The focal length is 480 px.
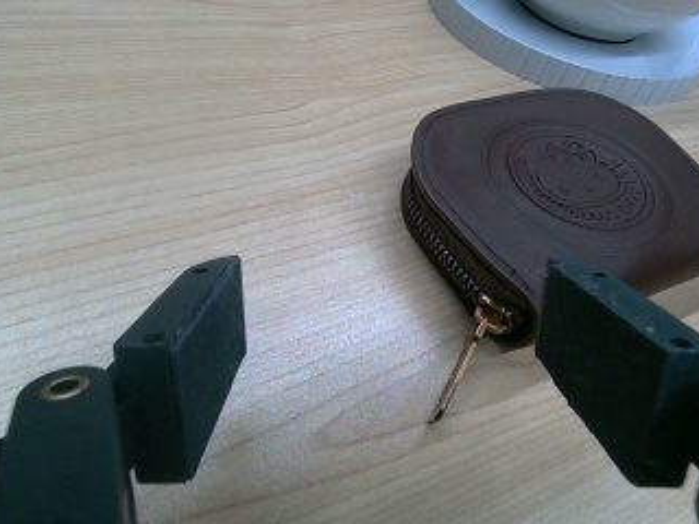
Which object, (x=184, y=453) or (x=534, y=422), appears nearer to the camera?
(x=184, y=453)

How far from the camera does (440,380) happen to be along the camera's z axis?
134 mm

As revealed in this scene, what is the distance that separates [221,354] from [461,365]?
6.7cm

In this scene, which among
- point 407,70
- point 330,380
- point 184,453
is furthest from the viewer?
point 407,70

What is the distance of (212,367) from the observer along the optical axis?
0.080 meters

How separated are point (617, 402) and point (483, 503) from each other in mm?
56

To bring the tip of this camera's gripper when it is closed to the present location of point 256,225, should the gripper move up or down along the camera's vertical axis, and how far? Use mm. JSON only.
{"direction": "up", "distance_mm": 19}

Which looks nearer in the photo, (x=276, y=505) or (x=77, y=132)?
(x=276, y=505)

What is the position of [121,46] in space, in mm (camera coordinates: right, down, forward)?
(-98, -93, 203)

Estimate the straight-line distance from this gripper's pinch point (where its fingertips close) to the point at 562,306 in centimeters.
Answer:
3.9

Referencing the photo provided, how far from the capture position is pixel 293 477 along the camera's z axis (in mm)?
113

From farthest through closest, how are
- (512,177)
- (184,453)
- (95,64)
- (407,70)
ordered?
(407,70) → (95,64) → (512,177) → (184,453)

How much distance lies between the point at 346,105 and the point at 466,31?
0.322 ft

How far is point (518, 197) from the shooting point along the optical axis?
0.147m

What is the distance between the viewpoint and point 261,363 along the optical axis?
12.8 centimetres

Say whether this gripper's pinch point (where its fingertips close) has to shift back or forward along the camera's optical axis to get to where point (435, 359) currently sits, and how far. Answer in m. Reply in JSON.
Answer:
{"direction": "forward", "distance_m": 0.025}

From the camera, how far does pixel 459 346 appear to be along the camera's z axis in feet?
0.467

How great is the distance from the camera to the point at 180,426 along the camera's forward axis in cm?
6.8

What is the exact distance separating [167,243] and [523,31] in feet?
0.693

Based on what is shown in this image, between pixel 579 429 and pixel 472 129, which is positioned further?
pixel 472 129

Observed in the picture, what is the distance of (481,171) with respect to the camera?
0.151 metres

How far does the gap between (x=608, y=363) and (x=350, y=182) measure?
11.8cm

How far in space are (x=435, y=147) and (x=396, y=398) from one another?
0.080 meters

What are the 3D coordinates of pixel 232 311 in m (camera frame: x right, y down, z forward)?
(-0.023, 0.009, 0.091)

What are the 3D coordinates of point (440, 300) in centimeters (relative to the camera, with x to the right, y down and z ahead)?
(2.9, 1.2, 15.1)

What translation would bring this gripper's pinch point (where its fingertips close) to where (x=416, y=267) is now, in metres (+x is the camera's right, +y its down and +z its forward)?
(0.013, -0.006, 0.044)

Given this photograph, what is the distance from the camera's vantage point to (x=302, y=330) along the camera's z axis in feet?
0.448
